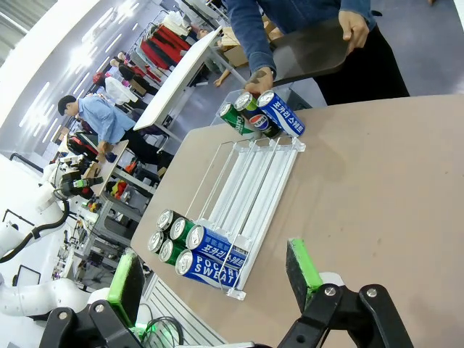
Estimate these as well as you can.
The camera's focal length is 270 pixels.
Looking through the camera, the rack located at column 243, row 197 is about 0.665 m away.
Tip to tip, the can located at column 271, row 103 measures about 0.136 m.
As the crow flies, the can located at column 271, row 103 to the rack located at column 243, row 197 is 0.242 m.
